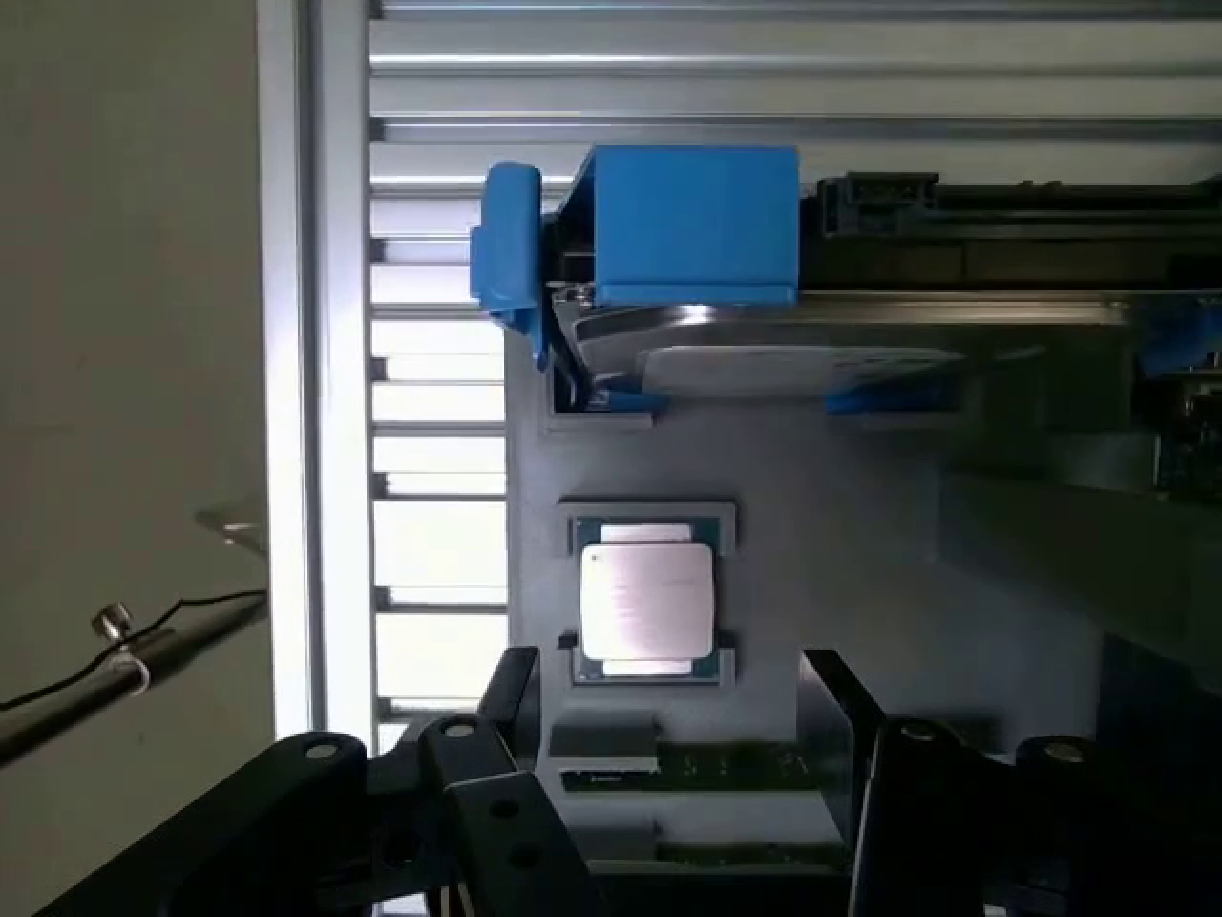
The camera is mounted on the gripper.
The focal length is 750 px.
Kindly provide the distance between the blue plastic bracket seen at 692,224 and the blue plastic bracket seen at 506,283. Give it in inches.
1.0 inches.
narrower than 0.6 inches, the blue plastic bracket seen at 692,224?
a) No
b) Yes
a) No
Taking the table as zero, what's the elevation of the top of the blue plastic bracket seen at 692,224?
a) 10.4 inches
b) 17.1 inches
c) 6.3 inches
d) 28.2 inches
c) 6.3 inches
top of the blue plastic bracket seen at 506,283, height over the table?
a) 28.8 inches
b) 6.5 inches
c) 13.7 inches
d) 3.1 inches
b) 6.5 inches
